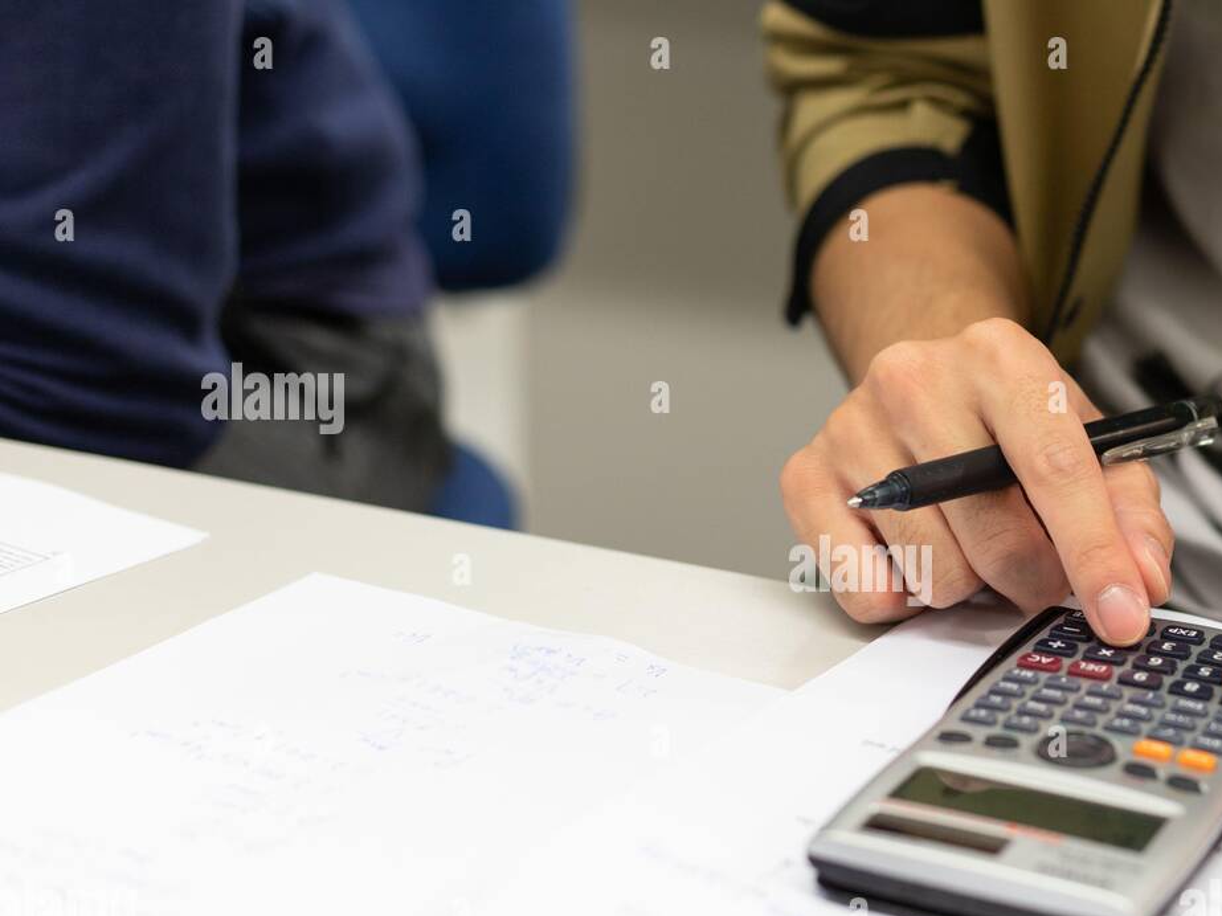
In the real scene, the black pen near column 1100, row 434 and the pen clip near column 1164, row 442 are separated by 2.8 cm, point to point.
Edge to edge, the pen clip near column 1164, row 442 spans 0.5 cm.
The true length of the pen clip near column 1164, row 442, not its pixel size, is 3.9 cm.
